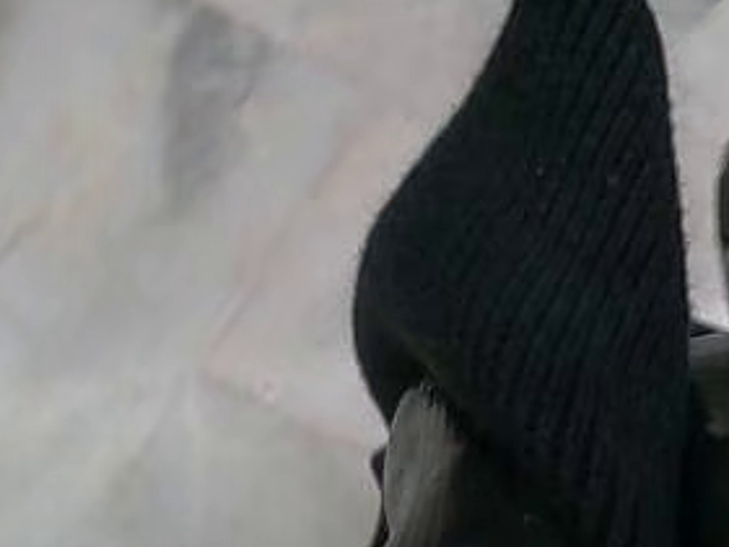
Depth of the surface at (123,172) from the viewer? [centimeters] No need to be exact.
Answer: 89
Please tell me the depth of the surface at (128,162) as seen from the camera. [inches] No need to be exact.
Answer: 35
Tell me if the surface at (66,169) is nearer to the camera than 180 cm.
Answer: Yep.
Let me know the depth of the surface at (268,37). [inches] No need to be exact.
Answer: 36
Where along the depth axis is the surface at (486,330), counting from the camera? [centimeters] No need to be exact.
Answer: 7
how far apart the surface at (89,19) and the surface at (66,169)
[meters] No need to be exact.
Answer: 0.14
